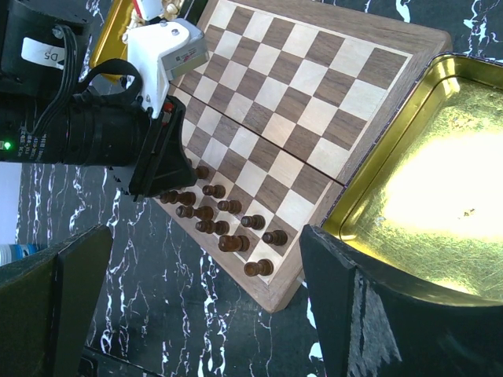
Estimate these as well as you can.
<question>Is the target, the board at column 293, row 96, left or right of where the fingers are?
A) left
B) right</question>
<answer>B</answer>
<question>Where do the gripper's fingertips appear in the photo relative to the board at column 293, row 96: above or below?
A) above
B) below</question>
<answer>B</answer>
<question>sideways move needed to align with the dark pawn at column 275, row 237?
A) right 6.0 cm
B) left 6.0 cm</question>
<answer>A</answer>
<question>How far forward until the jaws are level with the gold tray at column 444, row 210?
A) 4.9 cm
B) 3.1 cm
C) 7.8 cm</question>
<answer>C</answer>
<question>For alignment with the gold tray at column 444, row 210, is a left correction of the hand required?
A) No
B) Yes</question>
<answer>A</answer>
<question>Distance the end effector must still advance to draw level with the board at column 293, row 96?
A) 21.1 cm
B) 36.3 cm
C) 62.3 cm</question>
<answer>A</answer>
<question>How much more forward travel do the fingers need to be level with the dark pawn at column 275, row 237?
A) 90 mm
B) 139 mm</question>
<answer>A</answer>
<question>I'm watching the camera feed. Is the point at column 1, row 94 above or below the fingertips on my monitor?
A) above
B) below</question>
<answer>A</answer>
